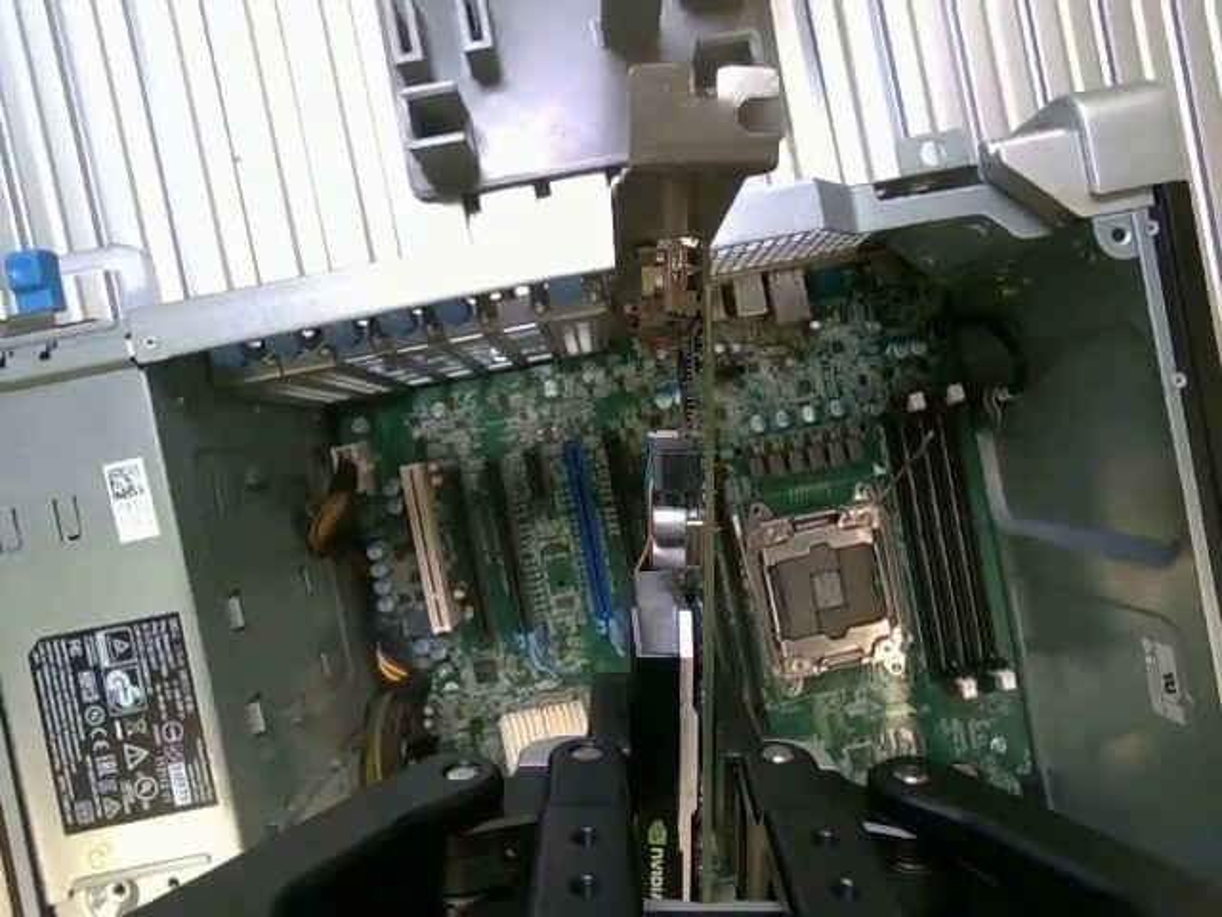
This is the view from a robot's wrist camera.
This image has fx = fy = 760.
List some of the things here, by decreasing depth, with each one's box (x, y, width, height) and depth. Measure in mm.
silver CPU socket: [735, 499, 170, 191], 388 mm
black RAM slot: [943, 407, 63, 262], 388 mm
black RAM slot: [903, 413, 63, 263], 388 mm
black RAM slot: [886, 422, 69, 256], 388 mm
black RAM slot: [918, 413, 69, 261], 388 mm
black RAM slot: [483, 458, 50, 174], 384 mm
black RAM slot: [445, 466, 46, 170], 384 mm
black RAM slot: [601, 432, 42, 139], 384 mm
green motherboard: [340, 264, 691, 527], 381 mm
blue PCIe slot: [561, 441, 54, 186], 381 mm

